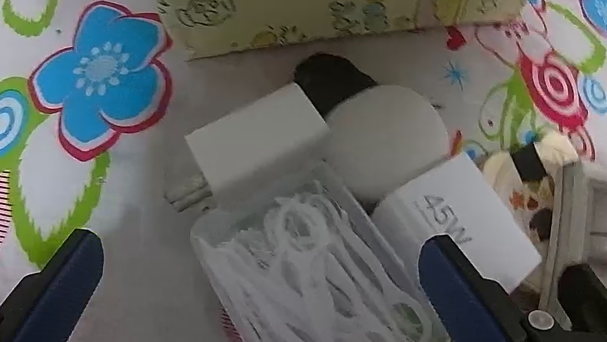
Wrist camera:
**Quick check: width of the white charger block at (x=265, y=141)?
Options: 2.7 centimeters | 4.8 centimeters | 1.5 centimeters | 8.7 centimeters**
2.7 centimeters

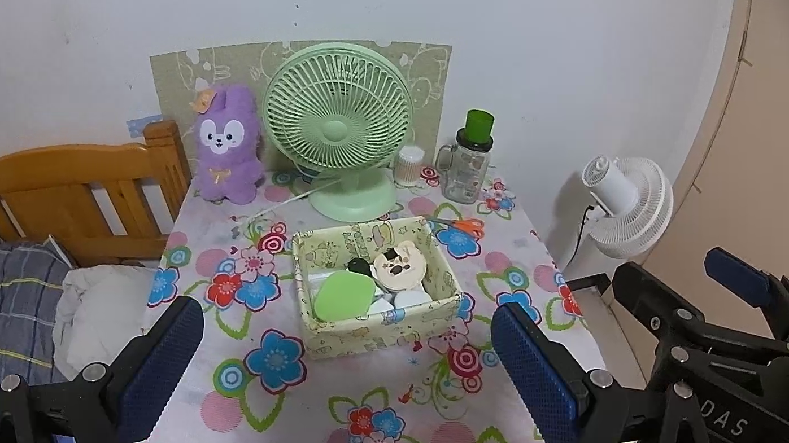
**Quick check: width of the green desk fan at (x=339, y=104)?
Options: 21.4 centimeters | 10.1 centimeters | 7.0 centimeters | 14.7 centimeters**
21.4 centimeters

